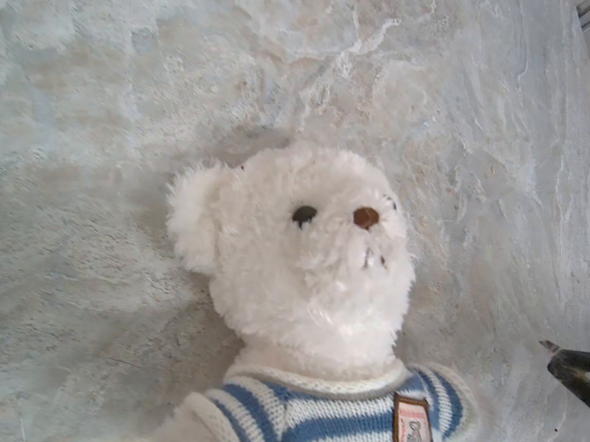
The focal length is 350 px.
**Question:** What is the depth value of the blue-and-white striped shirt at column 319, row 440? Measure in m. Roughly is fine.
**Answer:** 0.14 m

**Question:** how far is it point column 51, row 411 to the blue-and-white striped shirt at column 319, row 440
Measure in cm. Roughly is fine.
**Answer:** 13 cm

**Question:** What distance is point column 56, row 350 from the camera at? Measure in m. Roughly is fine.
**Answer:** 0.16 m

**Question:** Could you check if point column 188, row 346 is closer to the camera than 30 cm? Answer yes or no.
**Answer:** yes

